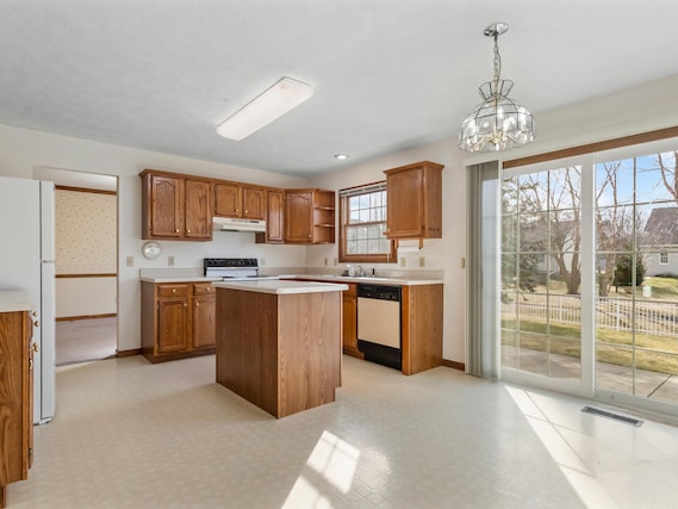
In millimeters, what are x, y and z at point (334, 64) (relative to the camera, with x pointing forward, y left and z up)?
(2510, 36, 1286)

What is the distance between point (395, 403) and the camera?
297 centimetres

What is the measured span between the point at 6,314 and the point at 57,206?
6.14 m

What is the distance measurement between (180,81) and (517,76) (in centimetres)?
248

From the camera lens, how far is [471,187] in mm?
3836

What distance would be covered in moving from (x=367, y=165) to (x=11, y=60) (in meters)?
3.71

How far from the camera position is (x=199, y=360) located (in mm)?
4230

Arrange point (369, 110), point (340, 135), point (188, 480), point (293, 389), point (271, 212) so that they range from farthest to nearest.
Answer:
point (271, 212)
point (340, 135)
point (369, 110)
point (293, 389)
point (188, 480)

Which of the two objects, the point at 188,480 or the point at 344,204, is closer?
the point at 188,480

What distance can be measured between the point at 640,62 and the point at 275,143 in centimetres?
324

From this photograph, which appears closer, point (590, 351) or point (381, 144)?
point (590, 351)

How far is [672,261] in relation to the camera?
283 cm

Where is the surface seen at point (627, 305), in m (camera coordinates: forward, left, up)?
(3.03, -2.29, -0.41)

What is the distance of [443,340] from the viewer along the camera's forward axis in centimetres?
411

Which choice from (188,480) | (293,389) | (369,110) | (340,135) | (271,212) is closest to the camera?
(188,480)

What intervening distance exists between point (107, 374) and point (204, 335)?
3.47 feet

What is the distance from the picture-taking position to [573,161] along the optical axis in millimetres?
3294

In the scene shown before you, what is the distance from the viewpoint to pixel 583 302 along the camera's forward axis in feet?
10.5

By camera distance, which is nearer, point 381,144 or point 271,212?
point 381,144

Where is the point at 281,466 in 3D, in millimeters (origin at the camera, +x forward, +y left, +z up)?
(2025, 318, -1167)

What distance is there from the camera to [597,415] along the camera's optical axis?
9.21 feet

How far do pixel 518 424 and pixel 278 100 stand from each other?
2989mm

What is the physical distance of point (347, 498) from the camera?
1.77m
